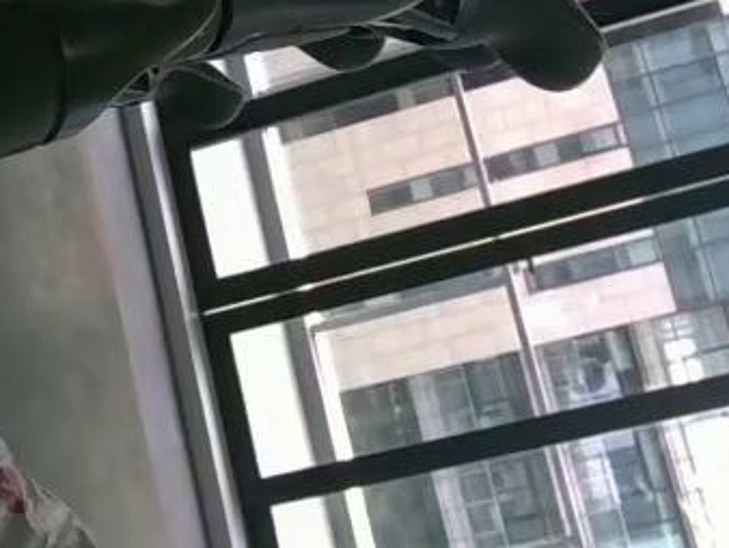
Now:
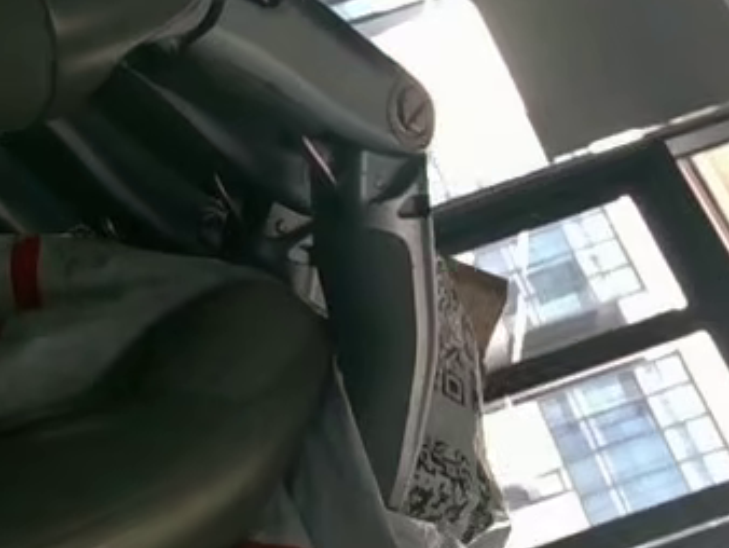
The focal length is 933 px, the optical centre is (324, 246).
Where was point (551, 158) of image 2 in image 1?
out of view
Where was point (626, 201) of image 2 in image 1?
out of view
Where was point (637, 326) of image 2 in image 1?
out of view
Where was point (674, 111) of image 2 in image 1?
out of view
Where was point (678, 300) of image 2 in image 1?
out of view
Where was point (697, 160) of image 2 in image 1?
out of view
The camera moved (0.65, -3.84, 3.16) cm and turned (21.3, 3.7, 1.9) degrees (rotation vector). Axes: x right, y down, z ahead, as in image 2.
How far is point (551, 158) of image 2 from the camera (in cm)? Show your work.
In image 1: out of view, so can't triangulate
Estimated depth: about 277.2 cm
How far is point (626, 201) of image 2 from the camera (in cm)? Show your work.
In image 1: out of view, so can't triangulate
Estimated depth: about 269.4 cm
